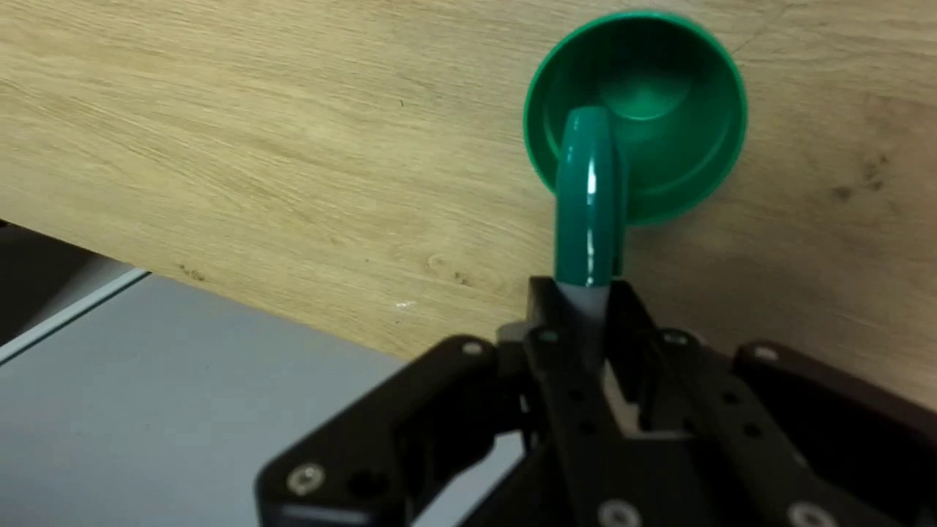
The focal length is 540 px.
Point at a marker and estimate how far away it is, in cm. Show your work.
Pixel: (588, 205)
Opposite edges: (556, 238), (622, 239)
Apparent size = √((622 − 556)² + (239 − 238)²) = 66 px
Real size ≈ 1.9 cm
Depth = focal length × real size / apparent size = 540 × 1.9 / 66 = 15.5 cm
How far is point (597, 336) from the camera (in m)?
0.154
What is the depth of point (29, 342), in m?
0.890
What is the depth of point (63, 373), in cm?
83.6
